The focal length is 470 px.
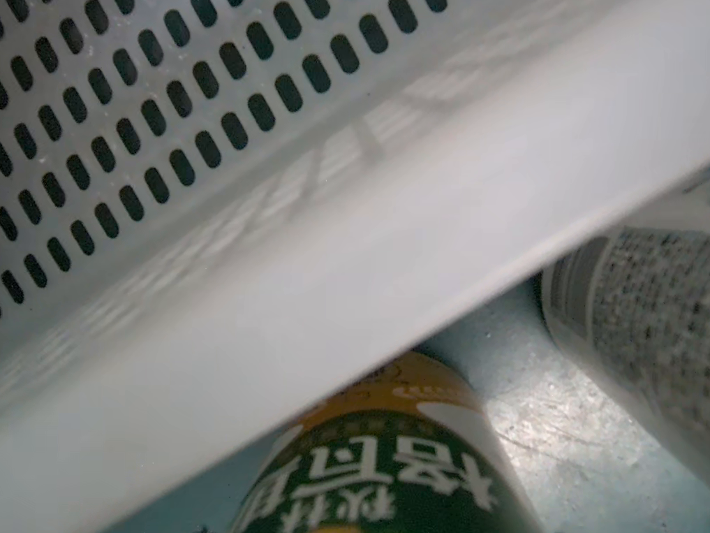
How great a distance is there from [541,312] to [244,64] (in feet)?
0.37

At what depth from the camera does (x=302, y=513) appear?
0.07 meters

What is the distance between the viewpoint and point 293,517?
6.6 cm

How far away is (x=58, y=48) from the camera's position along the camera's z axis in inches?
5.88

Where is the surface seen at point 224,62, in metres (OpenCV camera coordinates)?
(-0.037, -0.054, 0.143)

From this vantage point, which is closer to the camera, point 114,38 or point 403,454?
point 403,454

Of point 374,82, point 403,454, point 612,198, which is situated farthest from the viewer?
point 374,82

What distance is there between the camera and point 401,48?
13.5cm

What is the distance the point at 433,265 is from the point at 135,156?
0.13 m

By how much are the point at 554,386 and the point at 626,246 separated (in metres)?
0.07

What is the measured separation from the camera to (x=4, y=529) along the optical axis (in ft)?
0.15

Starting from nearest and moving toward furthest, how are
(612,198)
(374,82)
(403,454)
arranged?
(612,198), (403,454), (374,82)

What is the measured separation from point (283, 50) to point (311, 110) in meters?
0.02

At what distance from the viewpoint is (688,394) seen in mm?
62

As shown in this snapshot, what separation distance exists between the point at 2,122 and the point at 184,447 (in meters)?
0.15

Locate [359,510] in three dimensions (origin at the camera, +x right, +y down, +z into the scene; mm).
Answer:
(1, 32, 64)

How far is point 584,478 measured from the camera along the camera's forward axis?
0.475 feet

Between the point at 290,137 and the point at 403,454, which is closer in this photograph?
the point at 403,454

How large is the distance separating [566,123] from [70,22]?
0.16 m

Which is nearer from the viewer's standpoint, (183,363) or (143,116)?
(183,363)

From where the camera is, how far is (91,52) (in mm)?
148

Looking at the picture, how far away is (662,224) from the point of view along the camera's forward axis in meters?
0.08

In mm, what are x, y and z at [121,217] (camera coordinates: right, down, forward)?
(-71, -13, 150)
